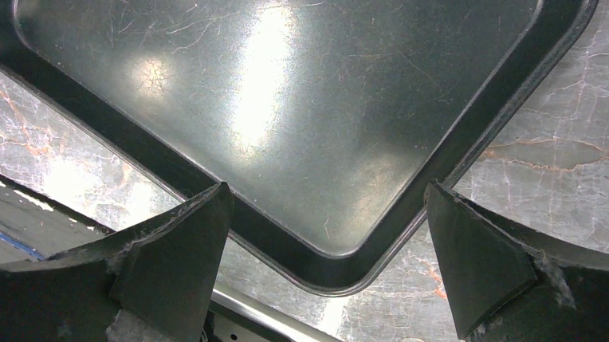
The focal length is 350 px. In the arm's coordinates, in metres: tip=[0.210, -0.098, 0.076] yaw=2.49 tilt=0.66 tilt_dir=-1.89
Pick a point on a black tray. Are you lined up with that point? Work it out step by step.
Black tray: pixel (274, 80)
Where the gripper would land if lowered straight down: (357, 149)
Error right in the image ≈ -0.054 m
Error up in the image ≈ 0.042 m
Image right, in the arm's axes = (cos(yaw), sin(yaw)) = (cos(2.49), sin(2.49)) = (-0.795, 0.606)
Image up, in the arm's axes = (-sin(yaw), cos(yaw)) = (-0.606, -0.795)
Move = error right * image right + error up * image up = -0.054 * (-0.795, 0.606) + 0.042 * (-0.606, -0.795) = (0.017, -0.066) m
Target = tip + move = (0.210, -0.098) + (0.017, -0.066) = (0.227, -0.164) m
Distance to move = sqrt(0.017^2 + (-0.066)^2) = 0.068 m
Lined up (within 0.02 m)? 0.068 >= 0.02, so no
